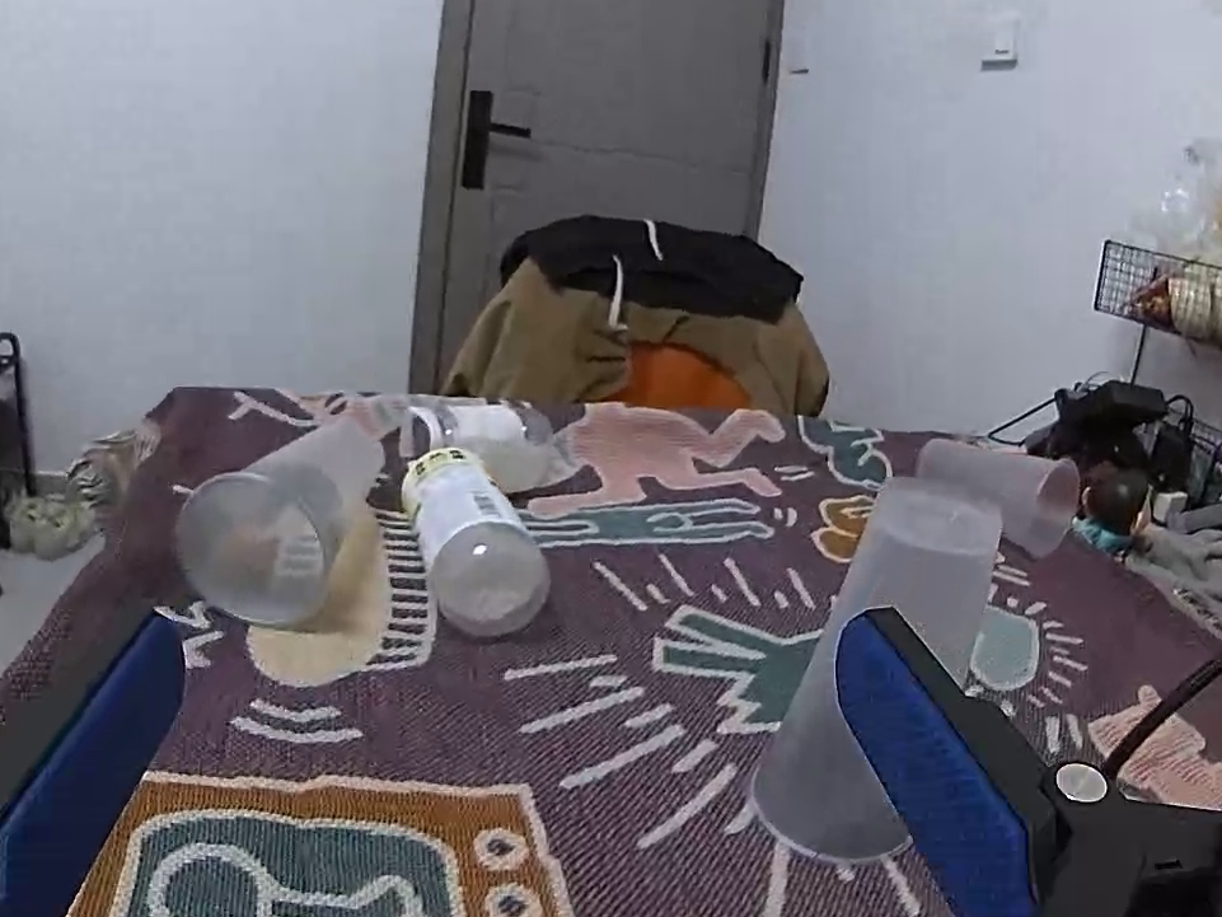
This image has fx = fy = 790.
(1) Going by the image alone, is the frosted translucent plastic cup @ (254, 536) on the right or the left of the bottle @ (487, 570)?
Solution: left
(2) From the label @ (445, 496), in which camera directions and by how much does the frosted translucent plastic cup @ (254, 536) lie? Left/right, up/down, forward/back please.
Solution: 3.7 inches to the left, then 0.5 inches down, then 2.5 inches back
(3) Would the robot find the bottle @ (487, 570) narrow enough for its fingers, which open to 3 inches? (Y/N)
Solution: Y
